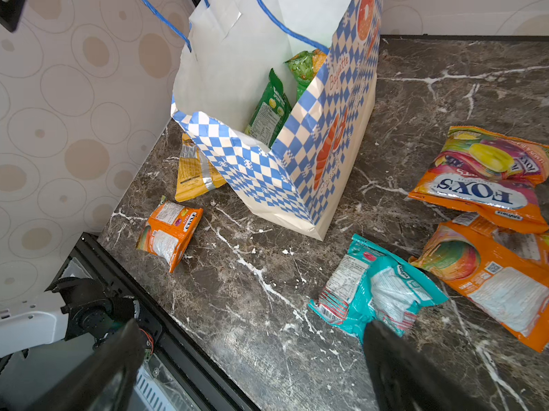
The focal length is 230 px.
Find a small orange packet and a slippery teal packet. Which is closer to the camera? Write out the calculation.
Small orange packet: at (173, 221), depth ≈ 50.1 cm
Slippery teal packet: at (374, 287), depth ≈ 32.0 cm
Comparison: 32.0 < 50.1
Answer: slippery teal packet
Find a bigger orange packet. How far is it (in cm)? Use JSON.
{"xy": [486, 172], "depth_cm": 31.8}
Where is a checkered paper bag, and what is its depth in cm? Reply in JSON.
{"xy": [289, 178], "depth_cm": 21.3}
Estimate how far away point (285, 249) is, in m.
0.424
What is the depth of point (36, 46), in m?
0.477
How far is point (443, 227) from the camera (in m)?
0.313
